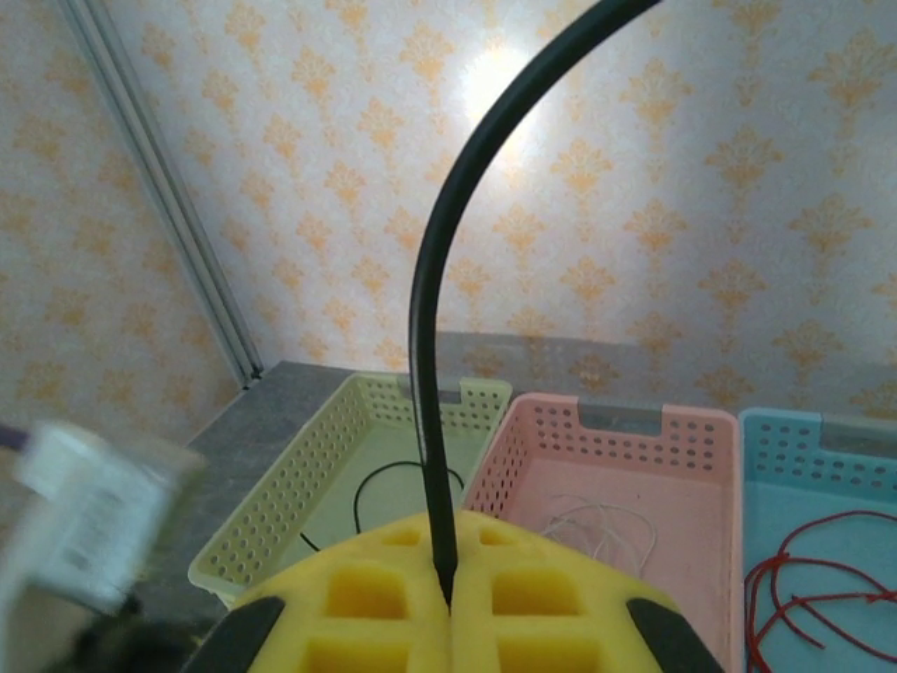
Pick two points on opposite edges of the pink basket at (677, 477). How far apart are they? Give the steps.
Actual span ≈ 24.1 cm
Edges: (510, 407), (740, 549)
Span in pixels = √((740 − 510)² + (549 − 407)²) = 270 px
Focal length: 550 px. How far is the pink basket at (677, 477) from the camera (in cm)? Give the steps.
Distance = focal length × actual span / span in pixels = 550 × 24.1 / 270 = 49.1 cm
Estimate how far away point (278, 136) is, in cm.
66.6
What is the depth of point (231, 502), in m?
0.636
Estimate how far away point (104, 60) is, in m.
0.671
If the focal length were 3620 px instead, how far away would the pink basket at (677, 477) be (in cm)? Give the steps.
Distance = focal length × actual span / span in pixels = 3620 × 24.1 / 270 = 323.1 cm
